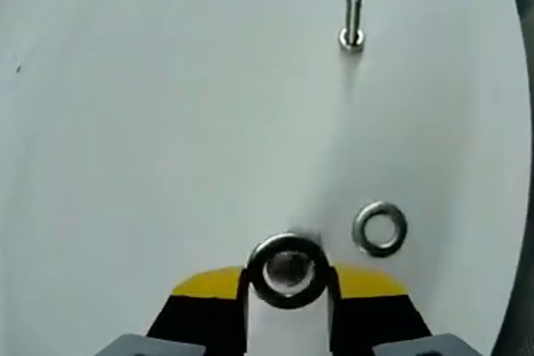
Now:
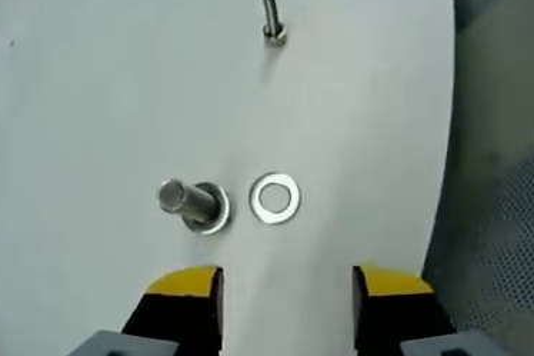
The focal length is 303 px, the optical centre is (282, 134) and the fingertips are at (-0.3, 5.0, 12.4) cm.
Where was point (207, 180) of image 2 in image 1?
[300, 218]
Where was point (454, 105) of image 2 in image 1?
[531, 107]
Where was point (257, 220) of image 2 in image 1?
[360, 253]
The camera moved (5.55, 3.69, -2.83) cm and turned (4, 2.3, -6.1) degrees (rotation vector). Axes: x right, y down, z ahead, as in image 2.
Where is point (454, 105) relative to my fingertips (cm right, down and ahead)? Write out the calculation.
Match in image 1: (531, 107)
Lens distortion: too large to triangulate
Depth by eye ≈ 23.7 cm
Right of the camera ≈ 15.3 cm
Down from the camera ≈ -2.6 cm
From the fingertips = (right, down, depth) - fingertips = (15.3, -2.6, 23.7) - (-0.3, 5.0, 12.4) = (15.6, -7.6, 11.3) cm
Between the fingers? no
